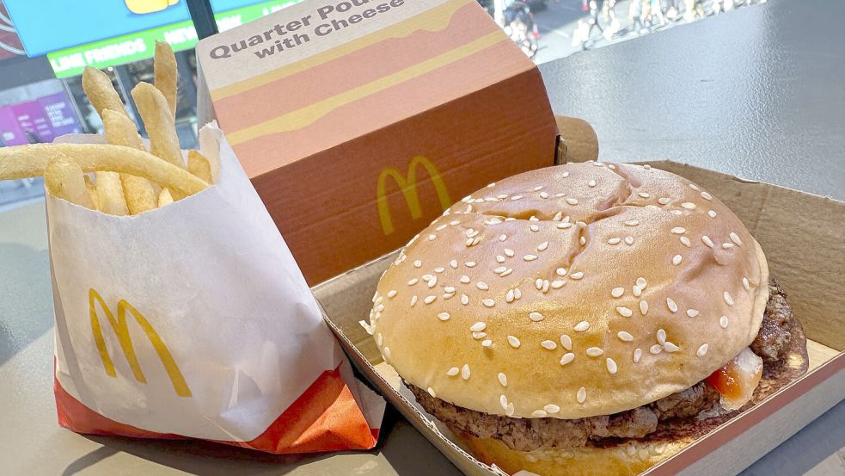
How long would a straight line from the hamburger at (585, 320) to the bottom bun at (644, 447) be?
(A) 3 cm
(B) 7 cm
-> (A) 3 cm
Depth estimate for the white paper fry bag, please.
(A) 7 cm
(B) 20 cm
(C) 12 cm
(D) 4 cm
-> (B) 20 cm
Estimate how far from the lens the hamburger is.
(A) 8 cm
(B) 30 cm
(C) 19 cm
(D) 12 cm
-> (C) 19 cm
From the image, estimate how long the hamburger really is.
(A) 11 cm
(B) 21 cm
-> (A) 11 cm
